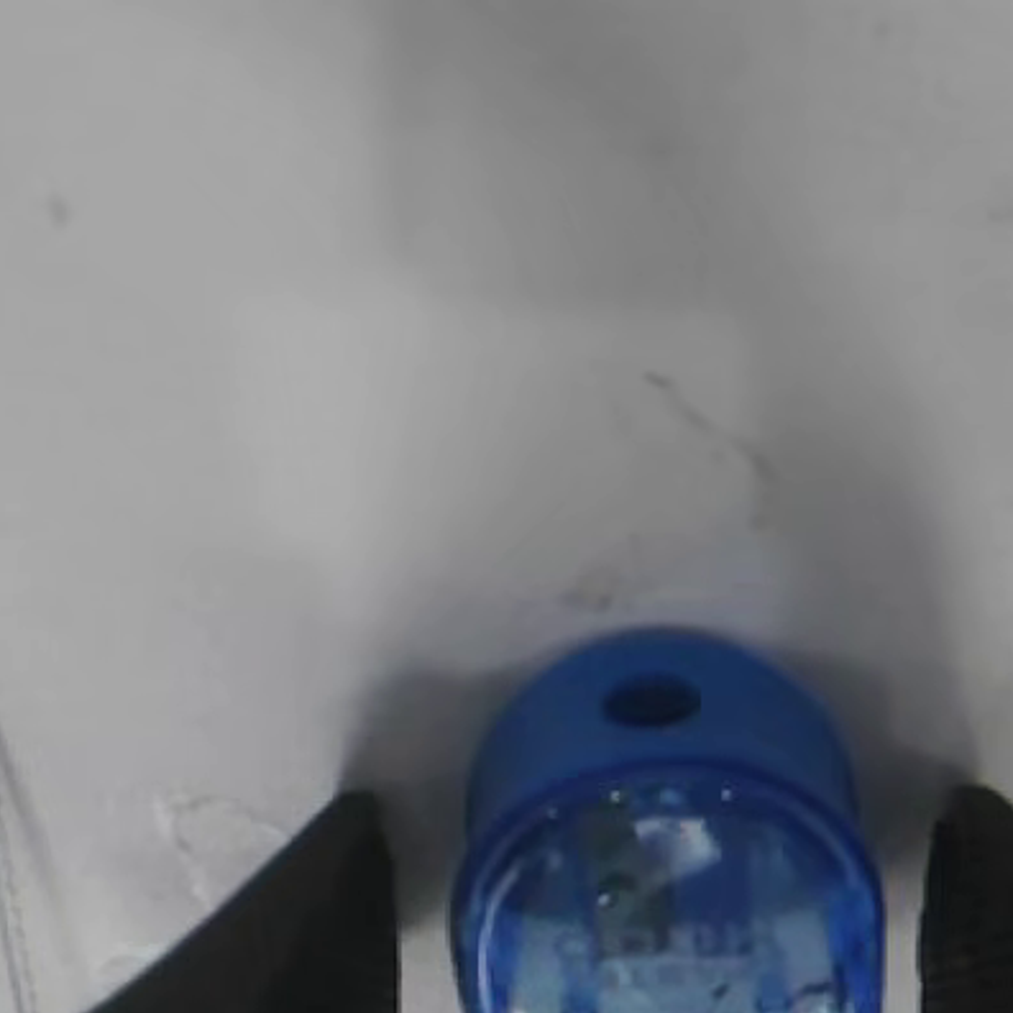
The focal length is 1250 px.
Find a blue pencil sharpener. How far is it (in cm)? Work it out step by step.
Pixel: (668, 906)
Endpoints: (466, 858), (868, 858)
Size in pixels = 868 − 466 = 402 px
Actual size ≈ 3.2 cm
Depth = focal length × actual size ÷ size in pixels = 1250 × 3.2 ÷ 402 = 10.0 cm
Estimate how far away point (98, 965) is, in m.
0.126
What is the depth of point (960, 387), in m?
0.099
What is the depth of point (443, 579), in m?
0.106
